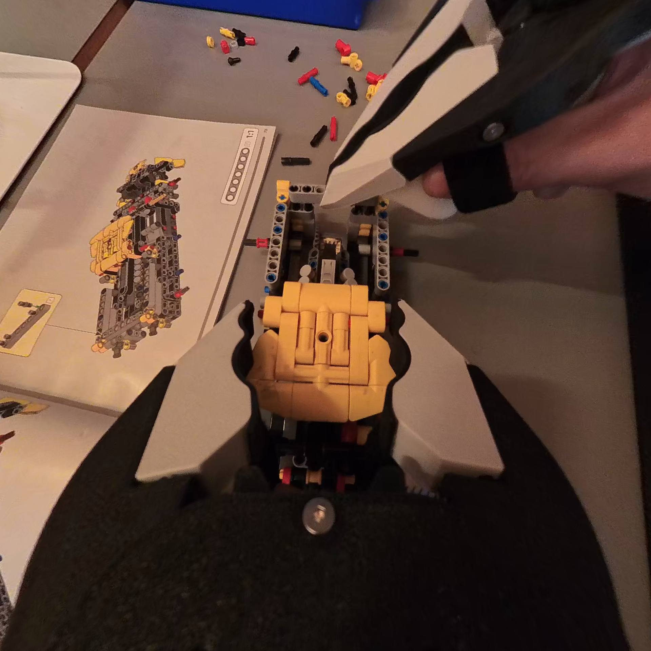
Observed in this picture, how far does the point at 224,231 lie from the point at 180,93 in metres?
0.167

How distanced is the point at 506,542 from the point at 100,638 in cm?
6.2

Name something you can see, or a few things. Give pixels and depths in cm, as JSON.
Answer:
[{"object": "tabletop", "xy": [493, 317], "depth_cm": 19.1}, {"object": "yellow-bodied Lego car chassis", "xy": [324, 352], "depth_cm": 12.0}]

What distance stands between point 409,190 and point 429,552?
0.139 m

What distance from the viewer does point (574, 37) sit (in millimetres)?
68

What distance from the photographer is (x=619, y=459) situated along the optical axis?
0.163 meters

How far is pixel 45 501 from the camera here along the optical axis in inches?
5.09

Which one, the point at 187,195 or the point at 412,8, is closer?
the point at 187,195

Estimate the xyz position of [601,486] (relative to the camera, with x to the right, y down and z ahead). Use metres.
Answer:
(0.161, 0.094, 0.159)

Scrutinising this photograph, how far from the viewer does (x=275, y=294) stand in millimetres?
166

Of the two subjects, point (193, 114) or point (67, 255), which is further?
point (193, 114)

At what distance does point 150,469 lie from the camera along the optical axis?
6.0 cm

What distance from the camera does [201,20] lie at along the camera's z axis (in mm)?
293

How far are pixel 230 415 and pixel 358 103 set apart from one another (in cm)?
29.7

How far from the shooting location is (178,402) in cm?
7.6

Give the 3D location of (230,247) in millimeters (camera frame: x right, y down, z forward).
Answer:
(-73, -60, 209)

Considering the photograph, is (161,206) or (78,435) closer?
(78,435)

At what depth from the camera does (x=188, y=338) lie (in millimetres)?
187
